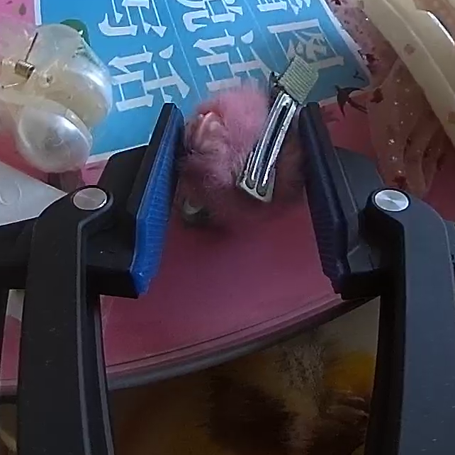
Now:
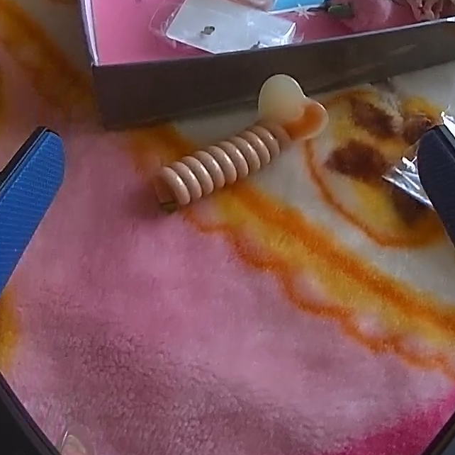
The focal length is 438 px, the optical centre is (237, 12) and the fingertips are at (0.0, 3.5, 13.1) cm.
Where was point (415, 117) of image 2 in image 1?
[343, 406]
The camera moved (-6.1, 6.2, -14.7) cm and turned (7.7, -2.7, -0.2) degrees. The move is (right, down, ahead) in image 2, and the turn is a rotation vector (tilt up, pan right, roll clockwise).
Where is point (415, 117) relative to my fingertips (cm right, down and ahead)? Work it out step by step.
Match in image 1: (343, 406)
Lens distortion: too large to triangulate
Depth by eye ~ 21.2 cm
Right of the camera ~ 9.4 cm
Down from the camera ~ 5.5 cm
Offset = (right, down, depth) - fingertips = (9.4, 5.5, 21.2) - (0.0, 3.5, 13.1) = (9.4, 2.0, 8.1) cm
Is that point where the fingertips would close? no
